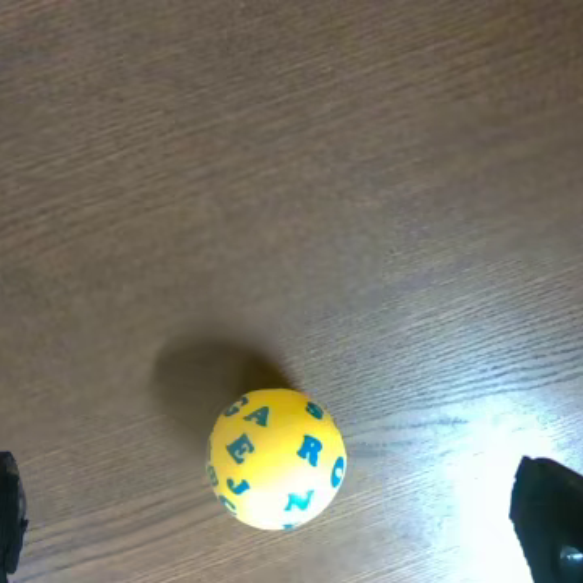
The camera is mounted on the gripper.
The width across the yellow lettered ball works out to 63 mm.
